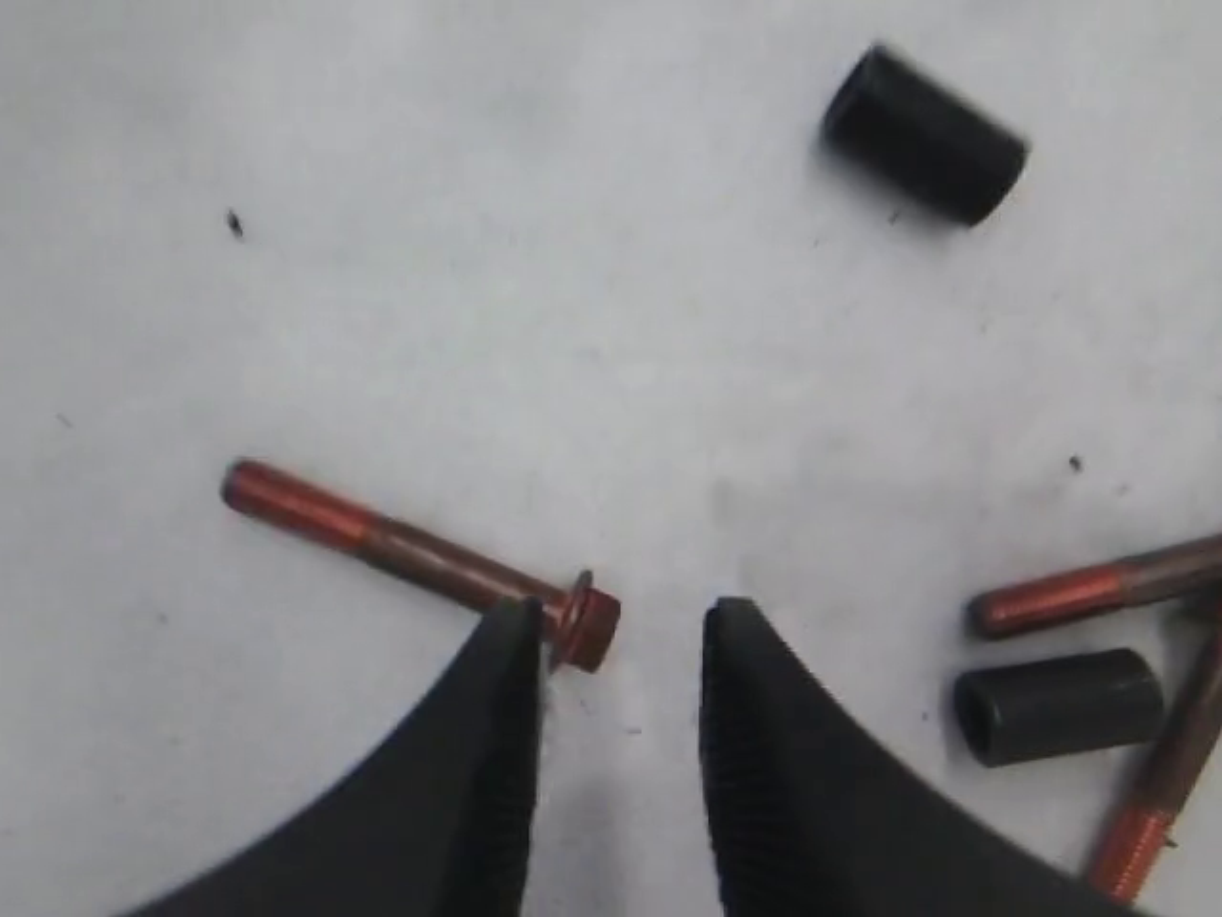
Prompt: The length of the black sleeve is what? Use a full sentence.
Response: End to end, the black sleeve spans about 3.5 centimetres.

Prompt: Estimate how far from the lens the black sleeve is. Use a full sentence.
Response: The distance between the lens and the black sleeve is 16.5 centimetres.

Prompt: I'd like the distance from the camera to the copper-coloured bolt. Use a full sentence.
Response: The distance from the camera to the copper-coloured bolt comes out to 17.3 centimetres.

